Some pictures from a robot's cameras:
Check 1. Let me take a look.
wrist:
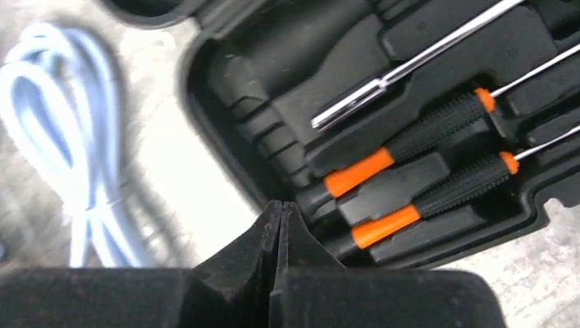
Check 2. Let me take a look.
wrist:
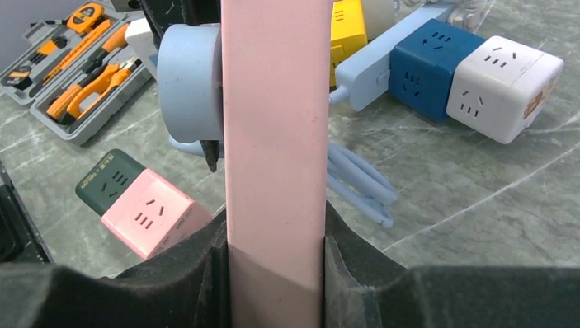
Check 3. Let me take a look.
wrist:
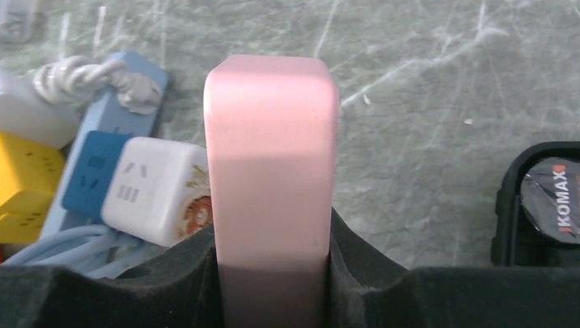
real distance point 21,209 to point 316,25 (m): 0.268
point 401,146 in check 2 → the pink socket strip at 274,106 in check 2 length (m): 0.265
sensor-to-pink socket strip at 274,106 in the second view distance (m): 0.090
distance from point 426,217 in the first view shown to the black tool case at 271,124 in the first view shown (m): 0.088
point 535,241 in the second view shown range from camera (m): 0.263
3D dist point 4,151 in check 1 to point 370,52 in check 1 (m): 0.236
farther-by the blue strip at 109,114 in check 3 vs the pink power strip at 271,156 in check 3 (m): 0.190
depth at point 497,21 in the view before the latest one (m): 0.378
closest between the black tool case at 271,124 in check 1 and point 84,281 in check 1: point 84,281 in check 1
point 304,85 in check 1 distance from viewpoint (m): 0.166
